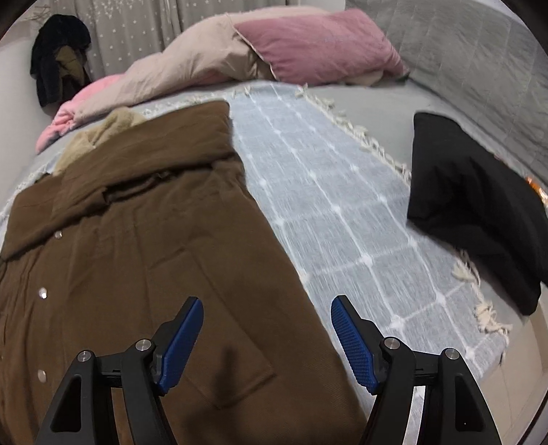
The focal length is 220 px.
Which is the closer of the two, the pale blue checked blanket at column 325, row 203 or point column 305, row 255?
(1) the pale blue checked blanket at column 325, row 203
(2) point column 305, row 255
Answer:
(2)
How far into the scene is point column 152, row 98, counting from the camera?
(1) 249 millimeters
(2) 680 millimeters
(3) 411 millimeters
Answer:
(2)
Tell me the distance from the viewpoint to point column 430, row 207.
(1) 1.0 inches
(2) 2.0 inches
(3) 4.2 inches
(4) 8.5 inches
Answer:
(4)
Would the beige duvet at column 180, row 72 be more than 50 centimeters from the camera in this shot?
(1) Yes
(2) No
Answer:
(1)
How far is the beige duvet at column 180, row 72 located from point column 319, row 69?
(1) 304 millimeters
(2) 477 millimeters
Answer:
(2)
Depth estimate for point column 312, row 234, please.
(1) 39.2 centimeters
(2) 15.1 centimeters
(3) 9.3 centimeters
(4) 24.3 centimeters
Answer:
(4)
